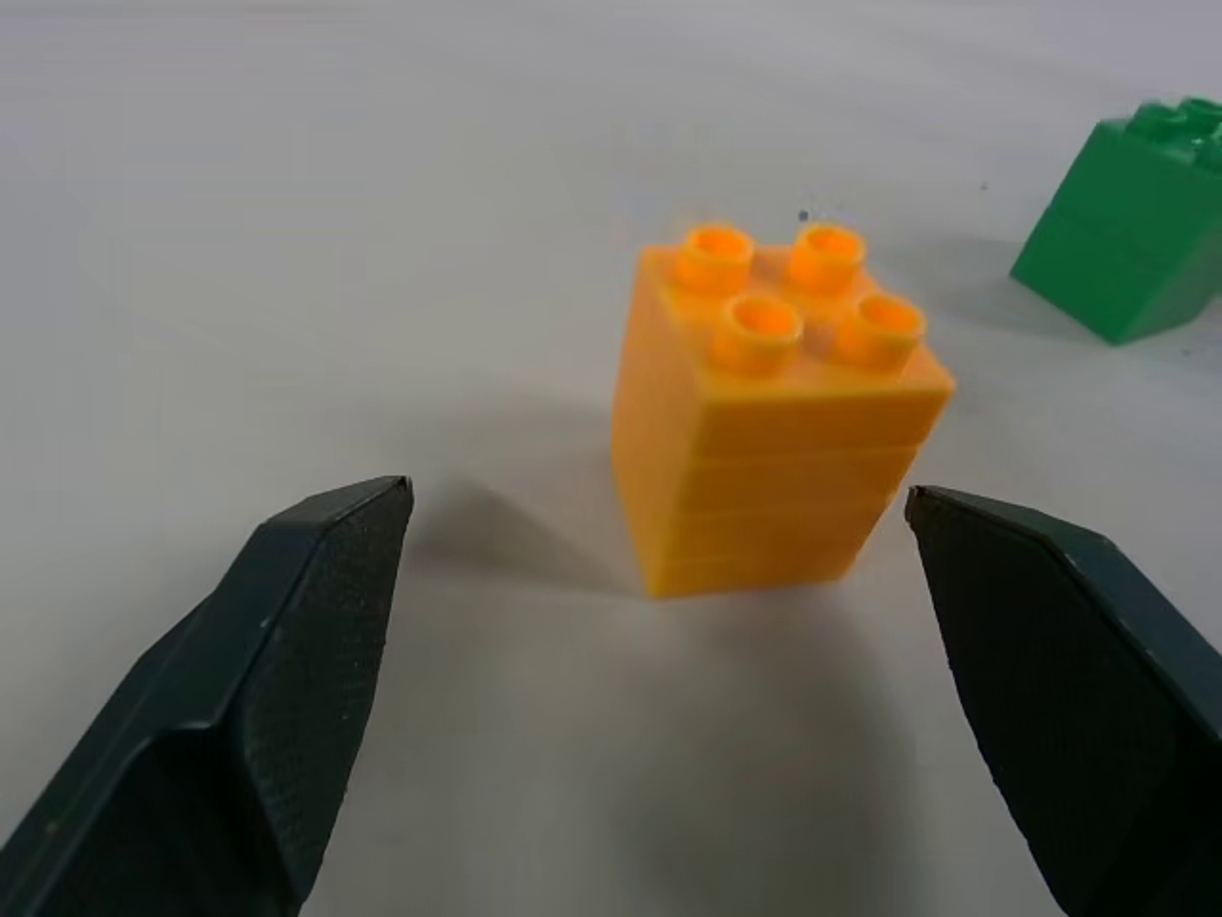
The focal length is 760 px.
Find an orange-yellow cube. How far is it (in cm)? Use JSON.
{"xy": [783, 392], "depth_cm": 8.8}
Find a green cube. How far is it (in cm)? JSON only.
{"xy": [1121, 253], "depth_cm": 17.2}
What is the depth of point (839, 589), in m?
0.114
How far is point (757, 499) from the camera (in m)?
0.098
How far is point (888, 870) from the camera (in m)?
0.085
